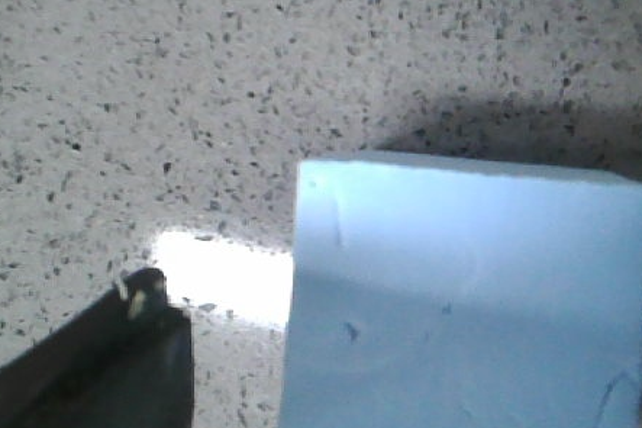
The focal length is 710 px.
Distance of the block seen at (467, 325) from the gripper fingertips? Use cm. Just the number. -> 0.8
